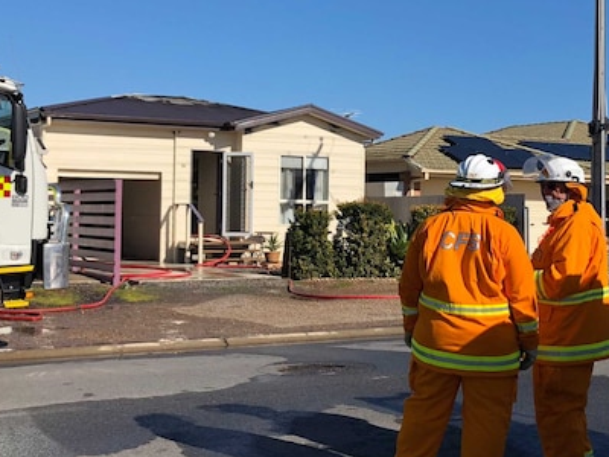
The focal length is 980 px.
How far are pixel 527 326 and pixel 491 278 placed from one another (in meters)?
0.31

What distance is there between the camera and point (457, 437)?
677 cm

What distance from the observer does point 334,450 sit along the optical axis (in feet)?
21.0

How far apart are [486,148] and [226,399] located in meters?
20.6

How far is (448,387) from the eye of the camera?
16.0 ft

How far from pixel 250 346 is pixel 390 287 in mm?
5427

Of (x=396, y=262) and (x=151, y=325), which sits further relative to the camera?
(x=396, y=262)

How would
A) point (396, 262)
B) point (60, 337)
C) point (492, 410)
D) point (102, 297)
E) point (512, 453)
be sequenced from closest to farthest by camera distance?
point (492, 410) → point (512, 453) → point (60, 337) → point (102, 297) → point (396, 262)

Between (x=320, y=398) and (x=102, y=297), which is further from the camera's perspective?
(x=102, y=297)

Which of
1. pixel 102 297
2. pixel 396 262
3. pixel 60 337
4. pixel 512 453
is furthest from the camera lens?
pixel 396 262

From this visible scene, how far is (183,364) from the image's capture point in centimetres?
1010

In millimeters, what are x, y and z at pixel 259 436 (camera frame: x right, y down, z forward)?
(-303, 1434, 6806)

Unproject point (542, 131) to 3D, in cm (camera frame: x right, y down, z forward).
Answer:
(881, -359, 3547)

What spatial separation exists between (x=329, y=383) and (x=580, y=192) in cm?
404

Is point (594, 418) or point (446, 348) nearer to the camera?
point (446, 348)

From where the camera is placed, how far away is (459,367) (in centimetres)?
477

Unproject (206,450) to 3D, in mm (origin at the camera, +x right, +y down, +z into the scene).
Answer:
(-631, 1442, 6462)

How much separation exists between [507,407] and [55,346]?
293 inches

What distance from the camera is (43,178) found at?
1056cm

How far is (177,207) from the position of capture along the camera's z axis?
779 inches

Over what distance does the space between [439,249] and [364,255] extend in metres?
12.8

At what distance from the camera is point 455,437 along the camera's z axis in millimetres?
6773

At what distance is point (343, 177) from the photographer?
69.7 ft
